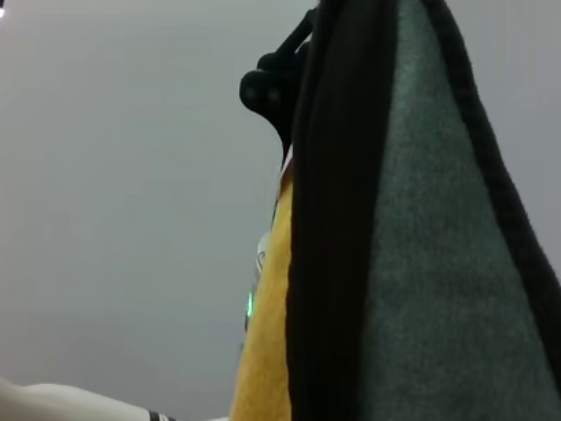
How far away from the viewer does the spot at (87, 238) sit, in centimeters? The camera sees the spot at (87, 238) at a depth of 73.1 centimeters.
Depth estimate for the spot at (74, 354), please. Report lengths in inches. The spot at (74, 354) sits 27.8 inches from the camera.
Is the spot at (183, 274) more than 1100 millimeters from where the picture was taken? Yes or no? no
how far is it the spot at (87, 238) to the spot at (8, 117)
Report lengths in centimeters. The segment joining the spot at (87, 238) and the spot at (8, 117) has a length of 14.0 centimeters.
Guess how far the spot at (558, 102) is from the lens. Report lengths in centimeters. The depth of the spot at (558, 102) is 73.9 centimeters.
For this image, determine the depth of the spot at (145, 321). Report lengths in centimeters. The spot at (145, 321) lies at roughly 70.9 centimeters from the camera.
